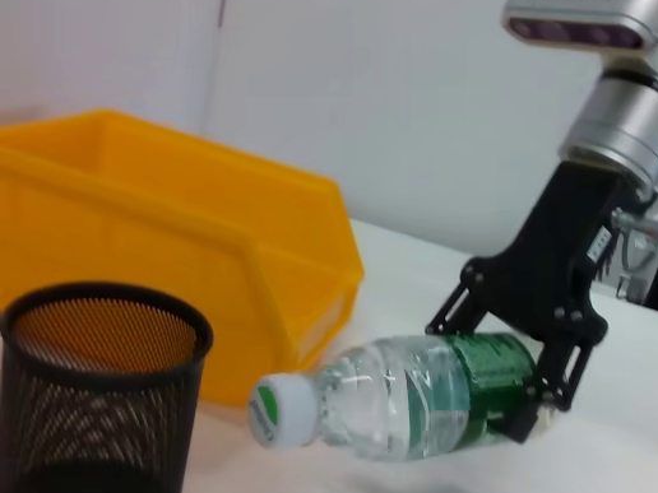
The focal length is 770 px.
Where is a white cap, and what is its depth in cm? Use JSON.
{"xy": [285, 401], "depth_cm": 31.7}
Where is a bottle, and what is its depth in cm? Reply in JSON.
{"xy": [409, 398], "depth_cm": 34.5}
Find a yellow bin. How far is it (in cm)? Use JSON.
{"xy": [111, 196], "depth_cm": 43.1}
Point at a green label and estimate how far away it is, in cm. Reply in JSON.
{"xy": [497, 363], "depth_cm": 38.0}
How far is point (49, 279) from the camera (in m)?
0.47
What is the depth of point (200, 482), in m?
0.41
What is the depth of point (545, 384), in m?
0.38
